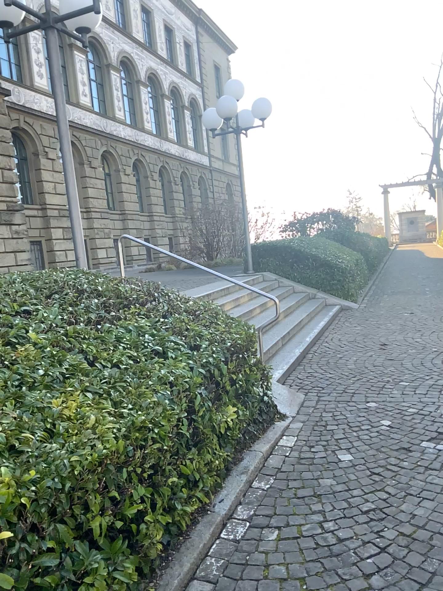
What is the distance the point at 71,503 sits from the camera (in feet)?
6.17

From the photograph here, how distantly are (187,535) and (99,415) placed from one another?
89 cm

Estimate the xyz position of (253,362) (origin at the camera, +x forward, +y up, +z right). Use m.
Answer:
(4.22, -0.63, 0.29)

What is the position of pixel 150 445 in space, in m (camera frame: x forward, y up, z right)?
(2.43, -0.78, -0.35)

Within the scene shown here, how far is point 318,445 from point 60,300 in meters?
2.21

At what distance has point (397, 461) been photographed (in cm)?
338

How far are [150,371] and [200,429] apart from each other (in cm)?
49

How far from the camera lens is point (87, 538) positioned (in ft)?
6.48

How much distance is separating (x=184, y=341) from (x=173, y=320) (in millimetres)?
287

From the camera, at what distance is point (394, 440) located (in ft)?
12.2

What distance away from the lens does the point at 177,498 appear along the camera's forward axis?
2.60 m

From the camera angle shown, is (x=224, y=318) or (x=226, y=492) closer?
(x=226, y=492)

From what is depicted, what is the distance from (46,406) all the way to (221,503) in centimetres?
135

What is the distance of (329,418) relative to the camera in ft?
14.1

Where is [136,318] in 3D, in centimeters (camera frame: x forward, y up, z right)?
(353, -21, -61)

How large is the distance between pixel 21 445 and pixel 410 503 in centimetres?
220

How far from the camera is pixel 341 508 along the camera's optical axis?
9.39 feet

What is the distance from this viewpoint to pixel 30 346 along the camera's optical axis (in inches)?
101

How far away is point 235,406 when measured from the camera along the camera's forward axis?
354cm
